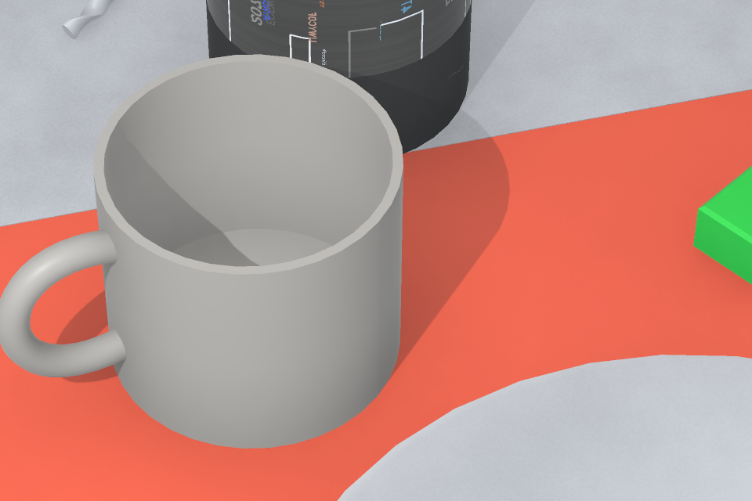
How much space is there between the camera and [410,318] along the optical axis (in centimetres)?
87.8

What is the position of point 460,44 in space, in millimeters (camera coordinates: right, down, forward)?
(28, -68, 918)

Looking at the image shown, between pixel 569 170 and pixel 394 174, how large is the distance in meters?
0.125

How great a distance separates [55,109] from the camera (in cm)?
94.1

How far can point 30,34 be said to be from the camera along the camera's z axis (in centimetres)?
96.6

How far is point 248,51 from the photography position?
0.900m

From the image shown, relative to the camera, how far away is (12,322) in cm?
80.9

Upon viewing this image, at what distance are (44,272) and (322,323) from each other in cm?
8.1

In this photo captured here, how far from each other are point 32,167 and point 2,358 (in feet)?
0.270

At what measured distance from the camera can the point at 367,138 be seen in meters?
0.843

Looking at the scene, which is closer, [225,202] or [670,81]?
[225,202]

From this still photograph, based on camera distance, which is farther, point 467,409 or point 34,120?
point 34,120

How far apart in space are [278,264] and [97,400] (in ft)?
0.320

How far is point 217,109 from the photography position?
858mm

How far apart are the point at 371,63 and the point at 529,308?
0.093 meters

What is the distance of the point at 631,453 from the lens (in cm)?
82.7

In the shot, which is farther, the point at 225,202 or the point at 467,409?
the point at 225,202

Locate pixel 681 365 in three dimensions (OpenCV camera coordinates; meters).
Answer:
(0.092, 0.034, 0.840)

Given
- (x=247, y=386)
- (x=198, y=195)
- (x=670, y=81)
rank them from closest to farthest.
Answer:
1. (x=247, y=386)
2. (x=198, y=195)
3. (x=670, y=81)

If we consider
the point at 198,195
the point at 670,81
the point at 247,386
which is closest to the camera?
the point at 247,386

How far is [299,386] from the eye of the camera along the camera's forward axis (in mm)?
825

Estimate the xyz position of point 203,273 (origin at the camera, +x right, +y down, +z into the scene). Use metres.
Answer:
(-0.049, 0.007, 0.787)

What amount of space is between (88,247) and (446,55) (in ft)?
0.533
